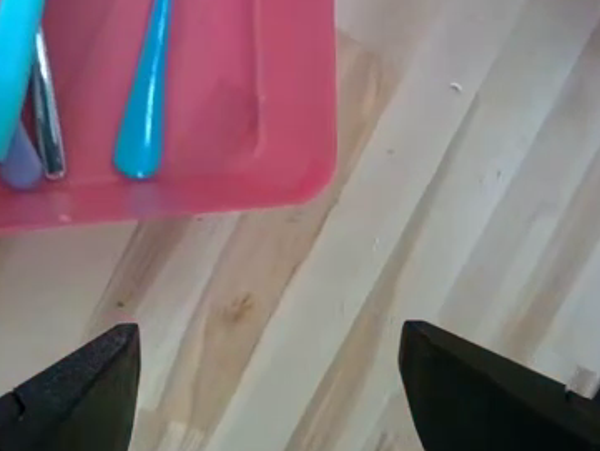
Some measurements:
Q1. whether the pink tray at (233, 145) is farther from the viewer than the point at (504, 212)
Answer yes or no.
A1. no

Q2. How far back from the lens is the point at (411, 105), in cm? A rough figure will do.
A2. It's 30 cm away.

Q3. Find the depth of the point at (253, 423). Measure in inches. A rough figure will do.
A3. About 12 in from the camera.

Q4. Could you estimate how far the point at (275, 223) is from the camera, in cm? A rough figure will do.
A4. Roughly 28 cm from the viewpoint.

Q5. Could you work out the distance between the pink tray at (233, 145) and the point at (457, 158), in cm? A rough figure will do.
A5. Just about 13 cm.

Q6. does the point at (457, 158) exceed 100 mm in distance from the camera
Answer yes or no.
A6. yes

